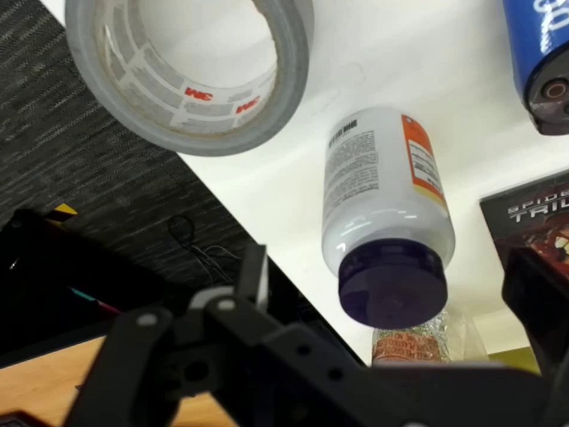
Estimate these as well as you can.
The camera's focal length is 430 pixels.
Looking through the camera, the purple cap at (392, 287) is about 0.179 meters away.
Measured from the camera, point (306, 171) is 0.283 meters away.
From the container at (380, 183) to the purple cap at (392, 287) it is 0.045 meters.
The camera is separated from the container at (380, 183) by 0.190 meters.
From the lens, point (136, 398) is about 0.084 meters away.
